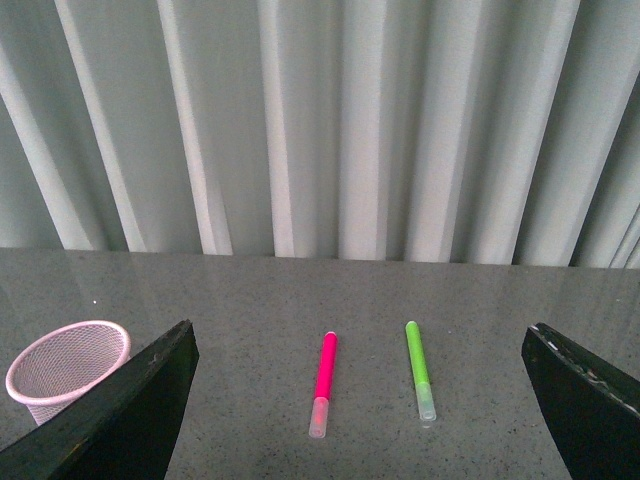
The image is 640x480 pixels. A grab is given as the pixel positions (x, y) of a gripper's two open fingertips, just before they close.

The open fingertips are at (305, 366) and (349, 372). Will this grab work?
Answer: Yes

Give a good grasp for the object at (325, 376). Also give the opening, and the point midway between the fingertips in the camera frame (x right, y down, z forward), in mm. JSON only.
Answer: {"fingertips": [[308, 379], [342, 382]], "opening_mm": 37, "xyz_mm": [5, 147, 429]}

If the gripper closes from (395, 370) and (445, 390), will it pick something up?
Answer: Yes

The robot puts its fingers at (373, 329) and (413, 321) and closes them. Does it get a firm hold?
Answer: No

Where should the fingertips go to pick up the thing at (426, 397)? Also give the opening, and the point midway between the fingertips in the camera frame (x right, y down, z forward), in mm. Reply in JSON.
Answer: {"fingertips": [[400, 367], [434, 368]], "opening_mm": 37, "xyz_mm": [109, 138, 444]}

